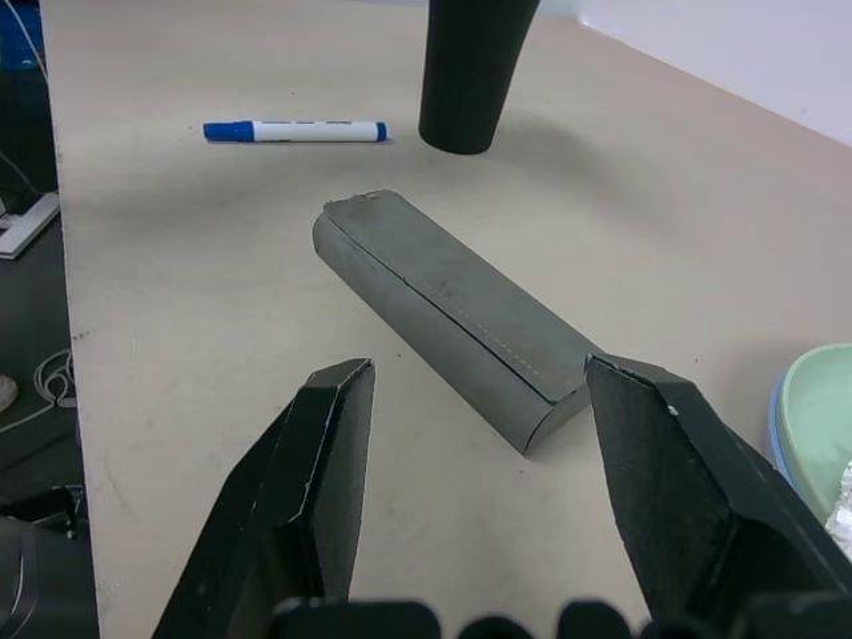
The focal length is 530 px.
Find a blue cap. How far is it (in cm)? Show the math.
Pixel: (217, 132)
Edges: (204, 131), (252, 131)
Size in the image = 252 − 204 = 48 px
Real size ≈ 3.1 cm
Distance = focal length × real size / size in the image = 530 × 3.1 / 48 = 34.2 cm
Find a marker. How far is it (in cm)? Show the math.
Pixel: (249, 129)
Edges: (204, 131), (386, 131)
Size in the image = 386 − 204 = 182 px
Real size ≈ 12.9 cm
Distance = focal length × real size / size in the image = 530 × 12.9 / 182 = 37.6 cm
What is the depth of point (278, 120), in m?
0.40
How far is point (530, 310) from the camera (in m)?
0.23
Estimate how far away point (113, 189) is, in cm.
29.4
